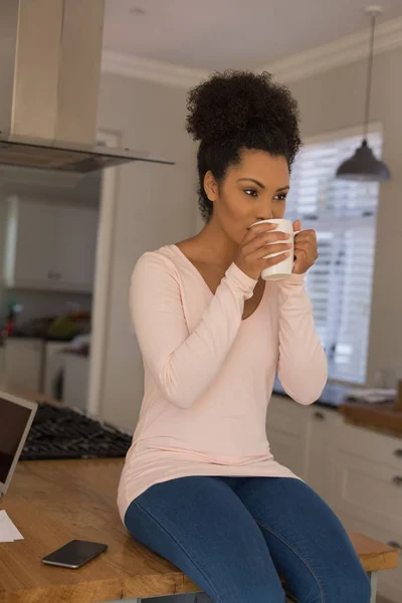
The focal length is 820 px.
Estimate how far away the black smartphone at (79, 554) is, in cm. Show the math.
Opposite edges: (42, 562), (107, 546)
Actual size parallel to the image plane ≈ 11.7 cm
Size in pixels = √((107 − 42)² + (562 − 546)²) = 67 px
Distance = focal length × actual size ÷ size in pixels = 820 × 11.7 ÷ 67 = 143.2 cm
